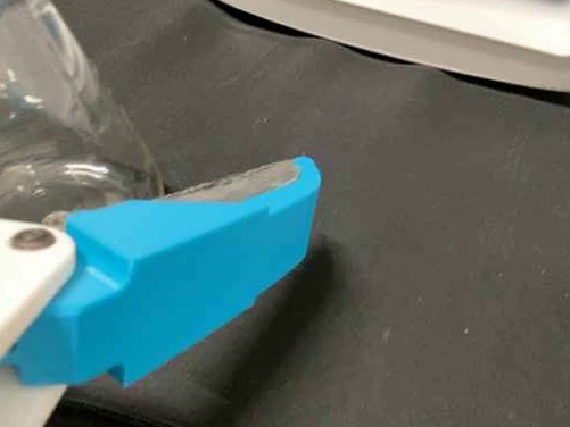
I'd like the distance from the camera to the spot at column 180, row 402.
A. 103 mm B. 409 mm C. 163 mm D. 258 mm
C
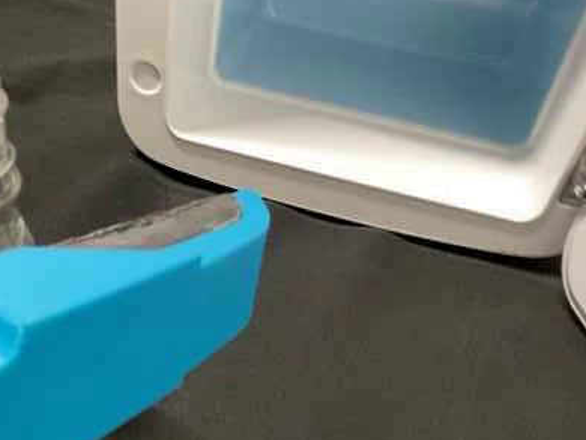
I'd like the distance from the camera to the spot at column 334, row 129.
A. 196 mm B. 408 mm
B
